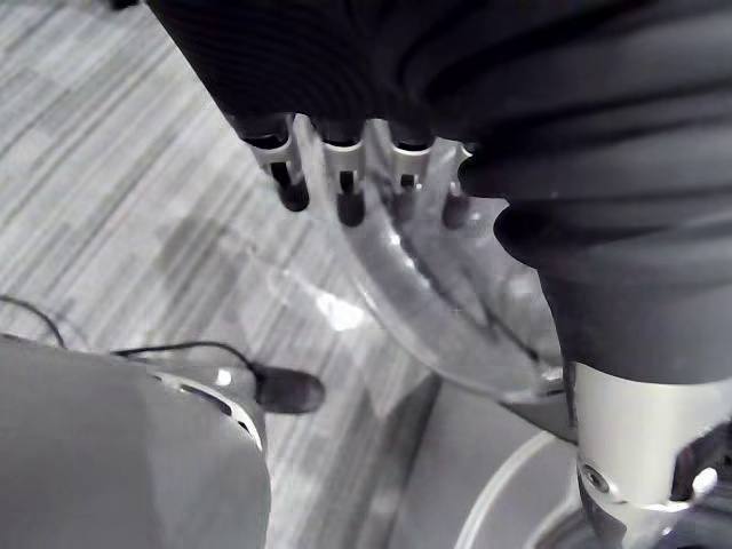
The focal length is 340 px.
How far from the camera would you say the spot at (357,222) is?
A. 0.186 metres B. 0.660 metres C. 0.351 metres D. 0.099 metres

A

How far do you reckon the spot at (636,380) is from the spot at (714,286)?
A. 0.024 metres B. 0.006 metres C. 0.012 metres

A

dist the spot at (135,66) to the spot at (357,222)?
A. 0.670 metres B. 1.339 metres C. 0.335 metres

A

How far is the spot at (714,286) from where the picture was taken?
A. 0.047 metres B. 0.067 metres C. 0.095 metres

A

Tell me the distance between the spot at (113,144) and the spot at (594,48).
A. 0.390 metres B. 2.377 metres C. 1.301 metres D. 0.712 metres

D

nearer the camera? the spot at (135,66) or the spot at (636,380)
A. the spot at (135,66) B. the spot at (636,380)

B

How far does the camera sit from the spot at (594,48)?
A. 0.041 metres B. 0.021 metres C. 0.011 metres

A

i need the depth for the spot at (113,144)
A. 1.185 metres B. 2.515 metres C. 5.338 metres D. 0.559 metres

D

